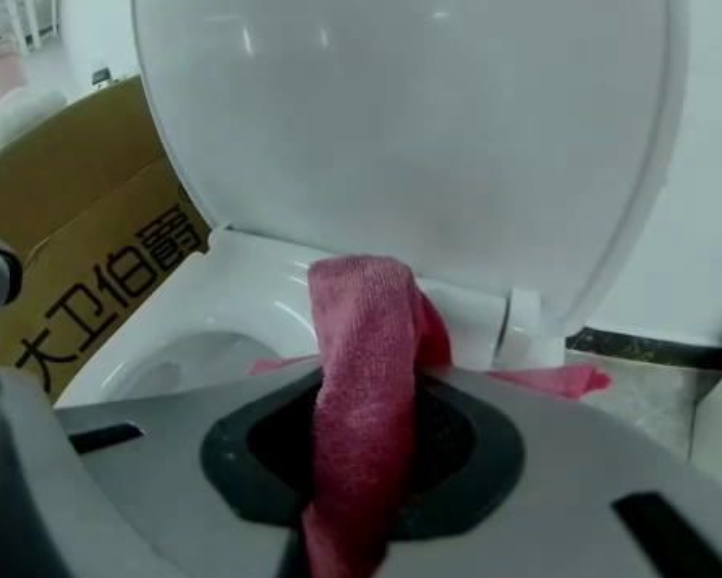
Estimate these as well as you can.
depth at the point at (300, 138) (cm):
11.3
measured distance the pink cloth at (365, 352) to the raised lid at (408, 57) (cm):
10.2
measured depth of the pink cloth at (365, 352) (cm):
7.8
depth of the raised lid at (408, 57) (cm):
6.0
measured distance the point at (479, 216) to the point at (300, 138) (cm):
10.0
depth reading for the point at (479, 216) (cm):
9.3
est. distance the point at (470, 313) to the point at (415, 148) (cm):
8.7
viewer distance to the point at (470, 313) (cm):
12.4
